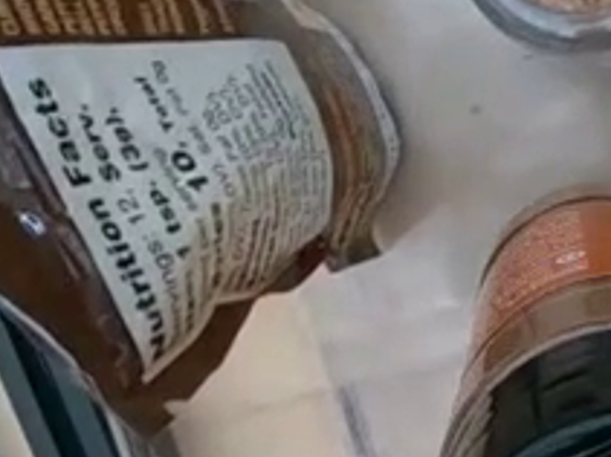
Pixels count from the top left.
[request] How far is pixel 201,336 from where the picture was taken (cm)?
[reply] about 12.8 cm
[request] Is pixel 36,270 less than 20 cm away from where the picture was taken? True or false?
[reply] true
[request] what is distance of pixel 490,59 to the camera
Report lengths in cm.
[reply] about 19.6 cm
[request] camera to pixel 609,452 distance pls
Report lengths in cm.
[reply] about 7.8 cm
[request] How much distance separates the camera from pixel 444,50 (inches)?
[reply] about 7.8 in
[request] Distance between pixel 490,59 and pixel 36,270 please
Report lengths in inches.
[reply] about 4.6 in
